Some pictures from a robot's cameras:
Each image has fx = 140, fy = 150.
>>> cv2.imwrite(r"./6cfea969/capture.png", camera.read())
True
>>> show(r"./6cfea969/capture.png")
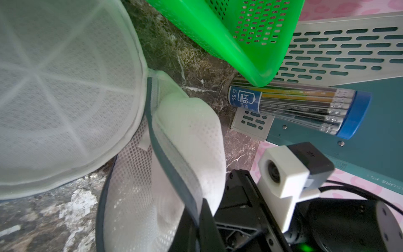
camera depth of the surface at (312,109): 0.217 metres
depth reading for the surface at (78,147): 0.139 metres
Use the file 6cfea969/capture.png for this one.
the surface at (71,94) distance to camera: 0.123 metres
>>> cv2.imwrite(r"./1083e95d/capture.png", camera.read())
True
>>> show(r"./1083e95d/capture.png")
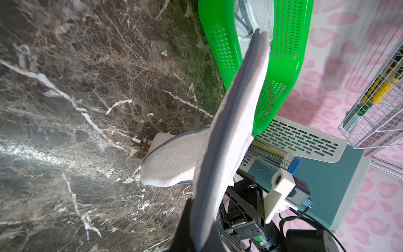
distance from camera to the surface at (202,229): 0.062 metres
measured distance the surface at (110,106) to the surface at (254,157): 0.422 metres
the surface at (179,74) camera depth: 0.269 metres
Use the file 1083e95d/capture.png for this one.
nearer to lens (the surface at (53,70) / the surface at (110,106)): the surface at (53,70)
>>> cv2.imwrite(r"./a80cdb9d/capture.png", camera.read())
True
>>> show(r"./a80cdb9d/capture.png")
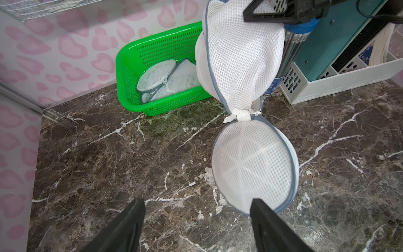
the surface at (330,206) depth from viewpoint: 0.319 metres
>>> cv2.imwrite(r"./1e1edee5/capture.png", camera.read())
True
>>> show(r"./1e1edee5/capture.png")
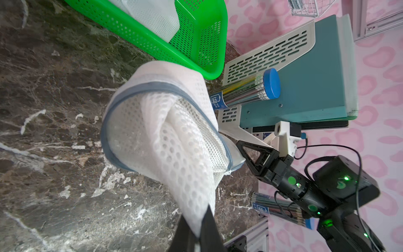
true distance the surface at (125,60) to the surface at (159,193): 0.294 metres
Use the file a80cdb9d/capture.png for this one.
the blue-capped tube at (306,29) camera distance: 0.274 metres
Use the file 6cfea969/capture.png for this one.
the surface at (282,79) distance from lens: 0.316 metres
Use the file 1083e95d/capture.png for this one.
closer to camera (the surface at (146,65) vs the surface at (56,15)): the surface at (56,15)
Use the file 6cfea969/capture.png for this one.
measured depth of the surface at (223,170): 0.104 metres
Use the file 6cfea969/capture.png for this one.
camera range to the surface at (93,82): 0.131 metres
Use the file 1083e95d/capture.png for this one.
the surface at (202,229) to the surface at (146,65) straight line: 0.223 metres
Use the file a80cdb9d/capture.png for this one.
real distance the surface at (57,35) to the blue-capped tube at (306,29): 0.609 metres
